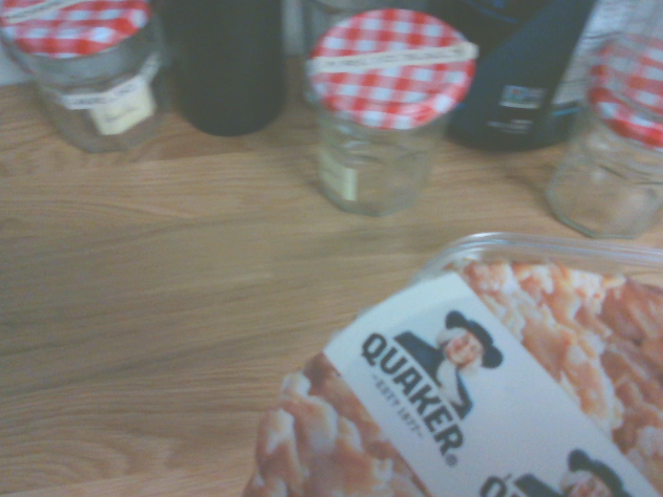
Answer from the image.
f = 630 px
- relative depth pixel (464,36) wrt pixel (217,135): -8 cm.
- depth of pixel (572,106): 45 cm.
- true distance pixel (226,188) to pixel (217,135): 6 cm.
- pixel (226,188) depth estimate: 47 cm.
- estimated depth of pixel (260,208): 46 cm.
